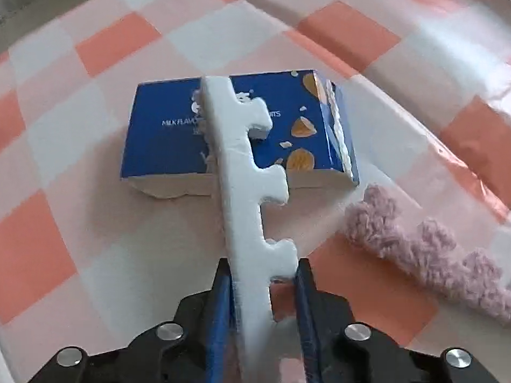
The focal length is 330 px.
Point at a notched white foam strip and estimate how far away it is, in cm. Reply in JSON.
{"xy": [258, 260], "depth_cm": 11.0}
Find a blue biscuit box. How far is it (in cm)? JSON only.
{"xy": [165, 161], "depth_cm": 13.8}
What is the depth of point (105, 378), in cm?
6.4
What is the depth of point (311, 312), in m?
0.09
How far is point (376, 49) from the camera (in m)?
0.18
